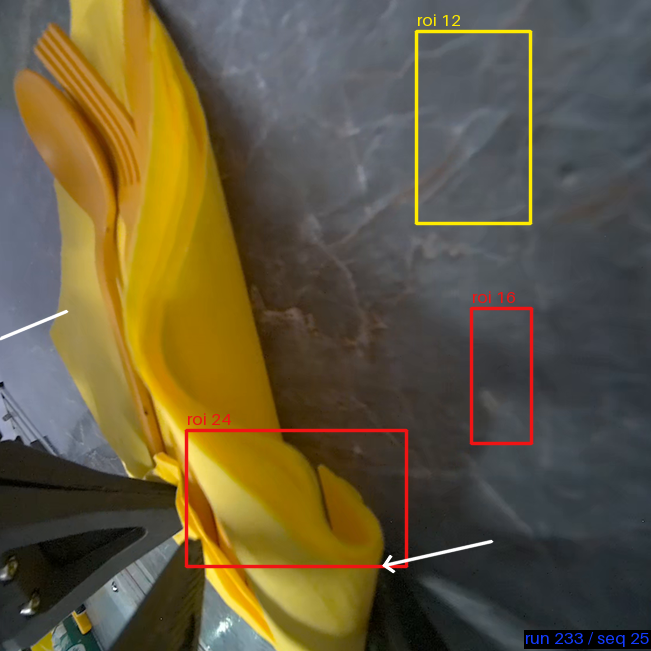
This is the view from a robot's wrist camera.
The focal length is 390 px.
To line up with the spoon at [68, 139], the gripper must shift left.
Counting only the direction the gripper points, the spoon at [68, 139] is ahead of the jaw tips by 0.072 metres.
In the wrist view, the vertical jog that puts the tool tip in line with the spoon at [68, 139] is 0.084 metres up.
